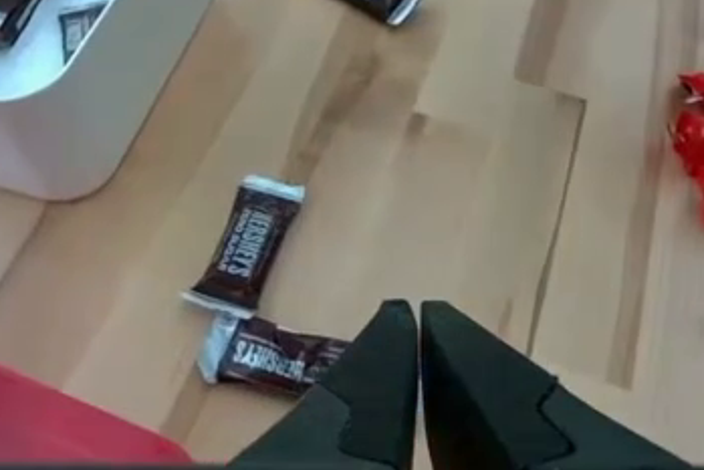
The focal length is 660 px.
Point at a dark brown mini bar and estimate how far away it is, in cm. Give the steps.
Pixel: (265, 206)
Edge pixels: (223, 233), (275, 256)
Span in the image = √((275 − 223)² + (256 − 233)²) = 57 px
Real span ≈ 2.5 cm
Distance = focal length × real span / span in the image = 660 × 2.5 / 57 = 28.9 cm
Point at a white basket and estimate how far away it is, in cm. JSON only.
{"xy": [37, 138], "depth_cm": 25.9}
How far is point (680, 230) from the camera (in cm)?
31.5
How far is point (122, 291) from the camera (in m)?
0.284
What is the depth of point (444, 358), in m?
0.084
